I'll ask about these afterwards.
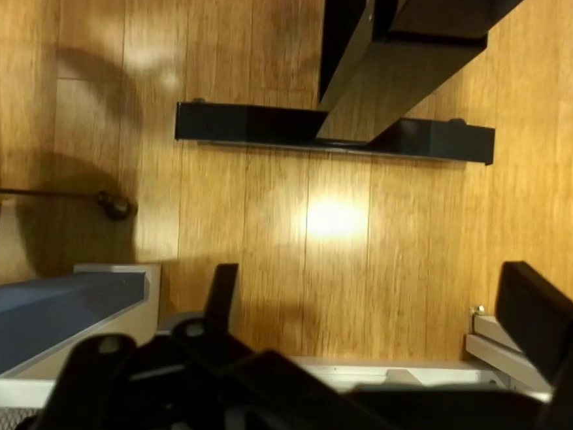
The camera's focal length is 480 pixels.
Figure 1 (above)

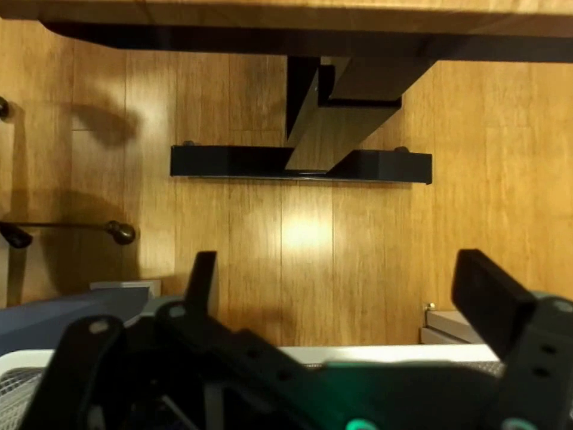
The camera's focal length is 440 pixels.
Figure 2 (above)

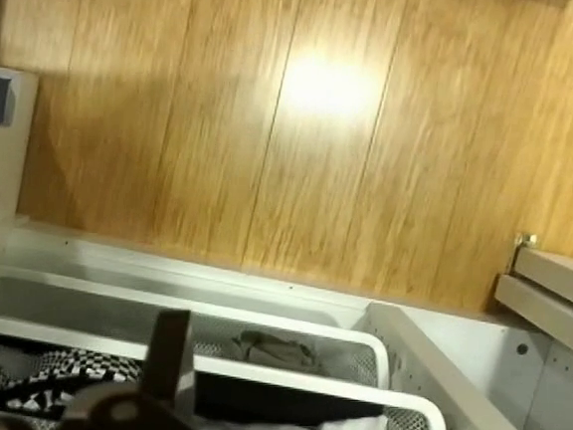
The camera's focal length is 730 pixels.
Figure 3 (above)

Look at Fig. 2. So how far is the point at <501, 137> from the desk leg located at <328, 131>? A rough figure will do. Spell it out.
Seven hundred fifty-one millimetres.
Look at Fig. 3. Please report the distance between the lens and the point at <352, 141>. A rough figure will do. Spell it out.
Nine hundred sixty-one millimetres.
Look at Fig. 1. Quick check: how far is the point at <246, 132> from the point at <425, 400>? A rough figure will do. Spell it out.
Eight hundred forty-seven millimetres.
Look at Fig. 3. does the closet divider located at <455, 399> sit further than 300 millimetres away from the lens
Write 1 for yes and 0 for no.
1
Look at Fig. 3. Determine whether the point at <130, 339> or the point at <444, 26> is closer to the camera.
The point at <130, 339>.
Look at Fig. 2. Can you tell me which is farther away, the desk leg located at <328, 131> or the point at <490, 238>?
The point at <490, 238>.
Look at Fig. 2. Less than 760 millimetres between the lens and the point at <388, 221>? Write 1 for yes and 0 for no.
0
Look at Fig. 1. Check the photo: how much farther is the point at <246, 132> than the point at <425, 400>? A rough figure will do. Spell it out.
Eight hundred nineteen millimetres.
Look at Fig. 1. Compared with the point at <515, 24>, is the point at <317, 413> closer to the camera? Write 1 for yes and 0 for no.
1
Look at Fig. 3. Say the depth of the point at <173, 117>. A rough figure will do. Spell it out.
Nine hundred thirty-six millimetres.
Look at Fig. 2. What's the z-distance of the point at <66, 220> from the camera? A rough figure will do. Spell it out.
One thousand eighty millimetres.
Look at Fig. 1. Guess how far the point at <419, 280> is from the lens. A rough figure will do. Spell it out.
One thousand seventeen millimetres.
